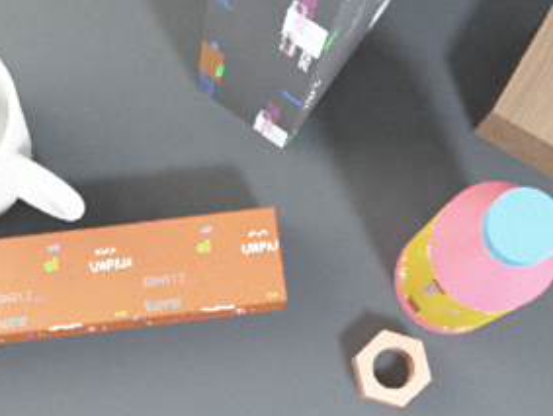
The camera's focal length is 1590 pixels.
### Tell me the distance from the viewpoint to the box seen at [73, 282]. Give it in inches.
28.7 inches

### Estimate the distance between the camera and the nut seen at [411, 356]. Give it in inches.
29.8 inches

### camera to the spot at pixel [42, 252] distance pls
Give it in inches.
28.8 inches

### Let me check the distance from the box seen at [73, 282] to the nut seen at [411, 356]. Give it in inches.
6.5 inches

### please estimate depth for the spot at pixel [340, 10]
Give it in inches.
22.7 inches

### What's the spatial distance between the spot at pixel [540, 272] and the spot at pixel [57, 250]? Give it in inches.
8.7 inches

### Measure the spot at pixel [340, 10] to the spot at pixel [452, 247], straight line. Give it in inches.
5.2 inches

